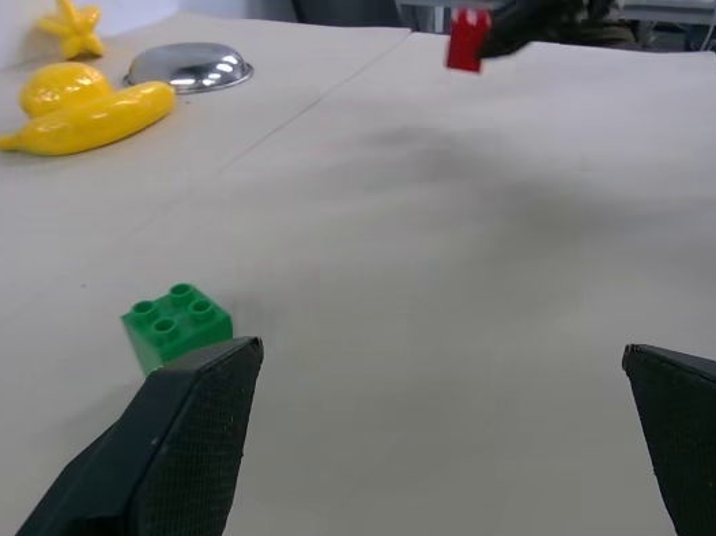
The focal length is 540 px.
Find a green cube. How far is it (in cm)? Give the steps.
Position in the image: (181, 323)
Opposite edges: (131, 342), (217, 305)
Size in pixels = √((217 − 131)² + (342 − 305)²) = 94 px
True size ≈ 4.1 cm
Distance from the camera = focal length × true size / size in pixels = 540 × 4.1 / 94 = 23.6 cm
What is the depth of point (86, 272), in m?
0.313
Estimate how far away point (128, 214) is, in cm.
37.2
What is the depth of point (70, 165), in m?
0.434
